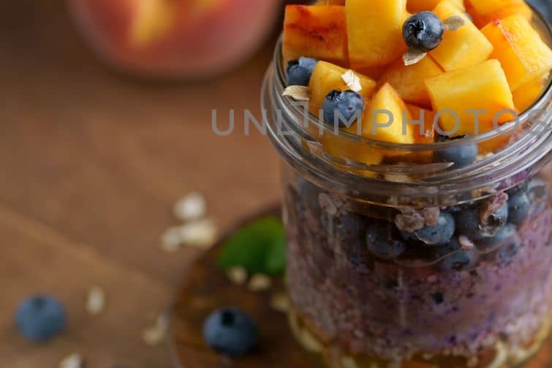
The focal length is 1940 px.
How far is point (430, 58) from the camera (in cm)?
48.0
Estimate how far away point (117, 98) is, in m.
0.665
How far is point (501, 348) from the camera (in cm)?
53.0
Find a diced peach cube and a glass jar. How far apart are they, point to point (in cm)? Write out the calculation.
Diced peach cube: at (471, 99), depth ≈ 47.5 cm
Glass jar: at (420, 243), depth ≈ 49.3 cm
Difference in the image plane ≈ 3.8 cm
Depth difference = 49.3 − 47.5 = 1.8 cm
Total distance = √(difference in the image plane² + depth difference²) = √(3.8² + 1.8²) = 4.2 cm
